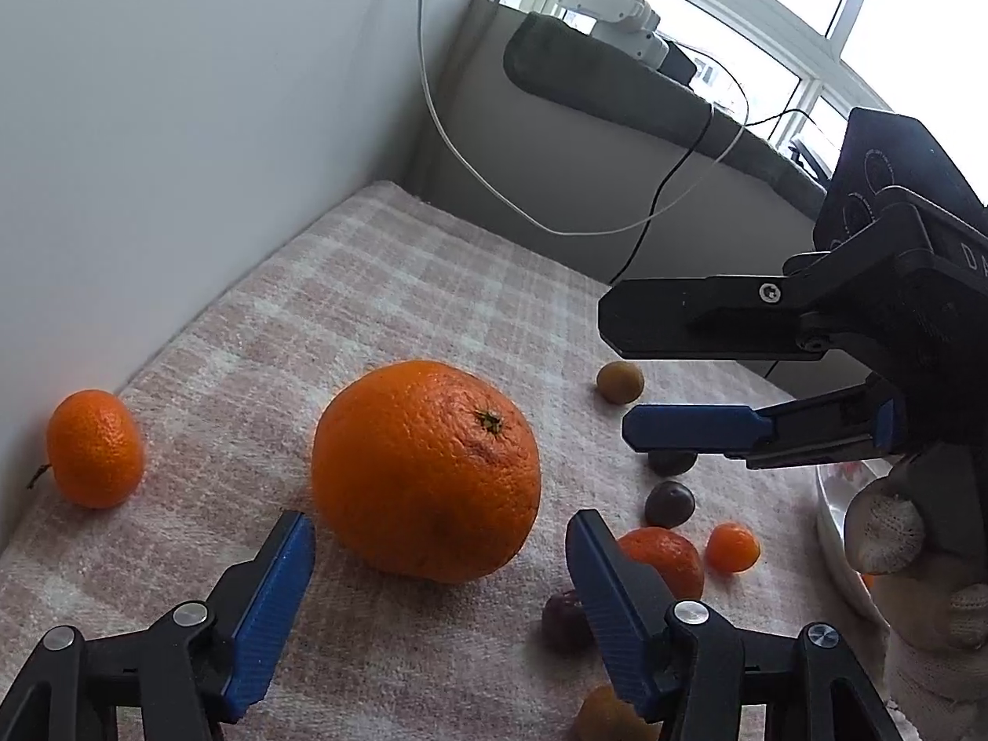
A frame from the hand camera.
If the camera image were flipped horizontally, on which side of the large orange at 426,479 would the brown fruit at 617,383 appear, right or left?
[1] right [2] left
[2]
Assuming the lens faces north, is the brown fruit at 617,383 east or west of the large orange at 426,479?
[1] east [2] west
[1]
